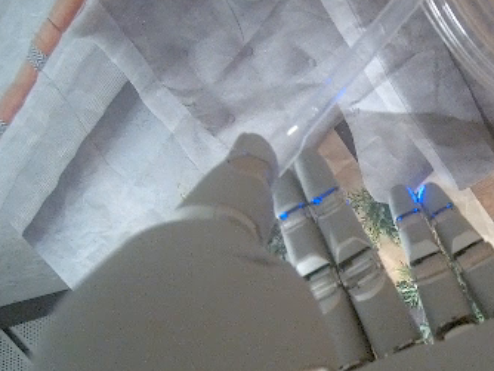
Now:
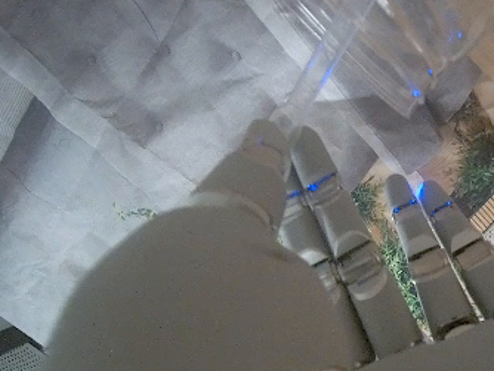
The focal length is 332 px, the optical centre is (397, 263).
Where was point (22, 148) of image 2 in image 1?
[109, 125]
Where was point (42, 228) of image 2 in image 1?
[111, 199]
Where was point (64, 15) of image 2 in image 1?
[167, 12]
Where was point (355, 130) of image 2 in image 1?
[414, 143]
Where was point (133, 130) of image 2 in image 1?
[208, 120]
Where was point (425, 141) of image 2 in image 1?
[481, 159]
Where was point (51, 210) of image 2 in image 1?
[122, 183]
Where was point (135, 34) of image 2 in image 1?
[225, 34]
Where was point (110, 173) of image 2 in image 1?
[180, 156]
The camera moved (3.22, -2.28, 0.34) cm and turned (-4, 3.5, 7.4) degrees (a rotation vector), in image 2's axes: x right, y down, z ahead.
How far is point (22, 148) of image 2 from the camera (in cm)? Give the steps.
In image 1: (109, 125)
Lens distortion: small, but non-square pixels can throw off triangulation
Estimated depth ≈ 51.3 cm
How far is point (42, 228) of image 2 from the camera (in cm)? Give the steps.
In image 1: (111, 199)
Lens distortion: small, but non-square pixels can throw off triangulation
Estimated depth ≈ 55.1 cm
